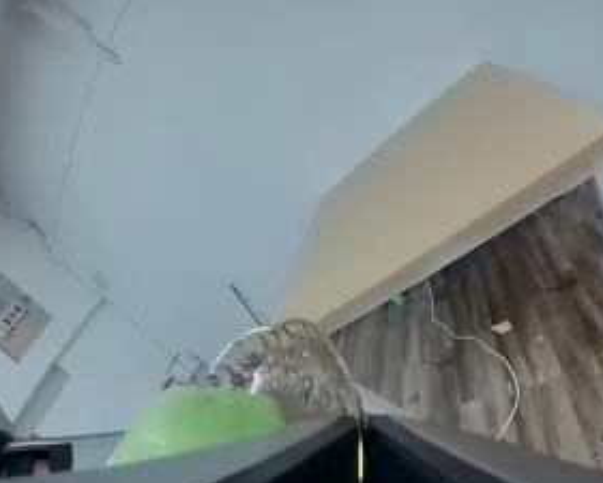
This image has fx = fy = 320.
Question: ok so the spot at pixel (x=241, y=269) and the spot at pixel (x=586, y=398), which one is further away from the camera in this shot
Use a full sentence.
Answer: Comparing the spot at pixel (x=241, y=269) with the spot at pixel (x=586, y=398), the object at greater depth is the spot at pixel (x=241, y=269).

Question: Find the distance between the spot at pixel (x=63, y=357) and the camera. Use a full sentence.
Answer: Seen from the camera, the spot at pixel (x=63, y=357) lies at a depth of 7.2 feet.

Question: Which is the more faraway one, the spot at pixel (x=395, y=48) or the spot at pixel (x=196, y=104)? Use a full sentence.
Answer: Between the spot at pixel (x=395, y=48) and the spot at pixel (x=196, y=104), the greater distance from the camera belongs to the spot at pixel (x=196, y=104).

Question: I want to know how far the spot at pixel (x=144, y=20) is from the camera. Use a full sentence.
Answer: The distance between the lens and the spot at pixel (x=144, y=20) is 4.4 feet.

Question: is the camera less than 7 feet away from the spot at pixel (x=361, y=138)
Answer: yep

